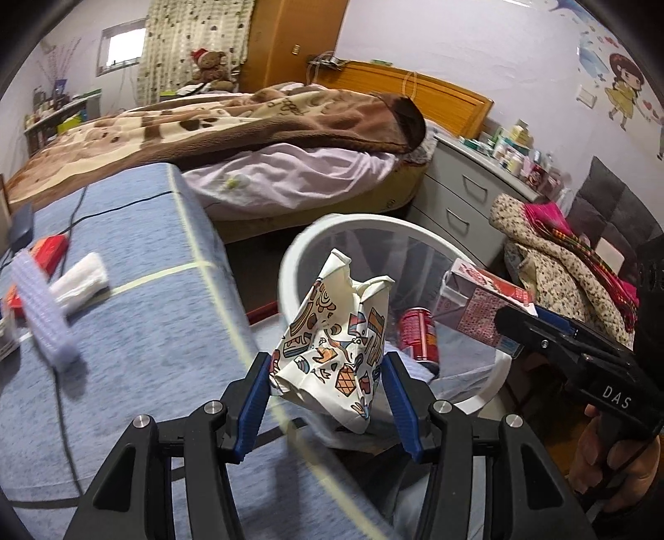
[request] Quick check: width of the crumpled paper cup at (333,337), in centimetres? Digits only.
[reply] 4.4
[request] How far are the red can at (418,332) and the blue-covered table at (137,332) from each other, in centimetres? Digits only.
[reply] 29.5
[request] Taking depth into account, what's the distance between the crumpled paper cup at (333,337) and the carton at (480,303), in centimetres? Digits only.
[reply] 10.2
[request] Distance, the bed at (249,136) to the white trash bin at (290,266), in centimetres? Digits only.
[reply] 46.7
